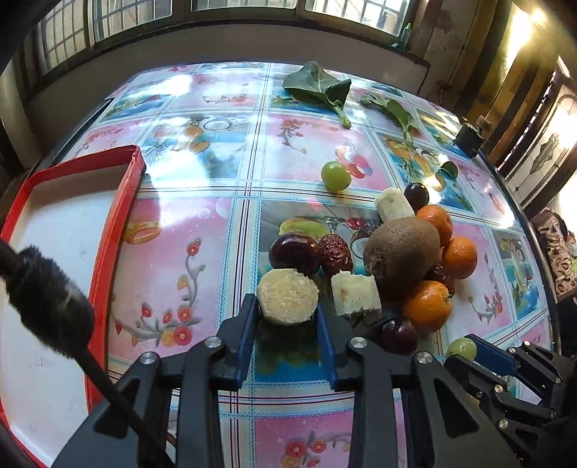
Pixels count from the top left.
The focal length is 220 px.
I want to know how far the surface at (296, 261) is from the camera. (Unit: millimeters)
120

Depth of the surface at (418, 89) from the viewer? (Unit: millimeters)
920

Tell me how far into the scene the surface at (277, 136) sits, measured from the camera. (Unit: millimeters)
215

